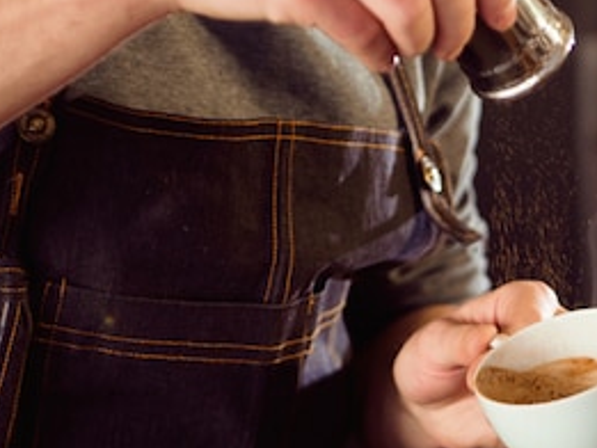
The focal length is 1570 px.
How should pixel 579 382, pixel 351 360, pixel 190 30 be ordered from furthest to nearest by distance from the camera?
1. pixel 351 360
2. pixel 190 30
3. pixel 579 382

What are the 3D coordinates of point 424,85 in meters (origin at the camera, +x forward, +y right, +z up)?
(1.41, 0.11, 0.12)

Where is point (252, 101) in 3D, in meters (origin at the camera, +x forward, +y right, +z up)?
(1.25, -0.04, 0.10)

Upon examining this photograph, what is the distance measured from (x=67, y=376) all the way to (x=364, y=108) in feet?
1.07

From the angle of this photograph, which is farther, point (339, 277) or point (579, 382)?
point (339, 277)

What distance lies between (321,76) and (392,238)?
0.50 feet

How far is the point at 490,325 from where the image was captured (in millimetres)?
1198

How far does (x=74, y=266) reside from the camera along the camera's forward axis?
1.19 metres

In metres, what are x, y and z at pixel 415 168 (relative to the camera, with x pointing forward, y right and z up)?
(1.33, 0.10, 0.05)

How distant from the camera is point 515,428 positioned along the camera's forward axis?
99cm

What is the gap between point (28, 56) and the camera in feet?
2.93

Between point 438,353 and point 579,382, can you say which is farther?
point 438,353

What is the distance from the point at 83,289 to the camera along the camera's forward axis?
46.8 inches

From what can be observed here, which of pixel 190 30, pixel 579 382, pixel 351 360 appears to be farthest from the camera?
pixel 351 360

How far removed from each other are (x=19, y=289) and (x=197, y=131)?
0.18 meters

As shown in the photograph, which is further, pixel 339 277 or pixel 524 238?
pixel 339 277

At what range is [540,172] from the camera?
1084 millimetres

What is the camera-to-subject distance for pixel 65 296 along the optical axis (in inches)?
46.7

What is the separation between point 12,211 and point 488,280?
0.62 metres

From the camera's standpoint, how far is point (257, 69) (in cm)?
126

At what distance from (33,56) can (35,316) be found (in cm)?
33

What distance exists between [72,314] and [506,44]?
0.43 meters

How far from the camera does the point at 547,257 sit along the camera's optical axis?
1085mm
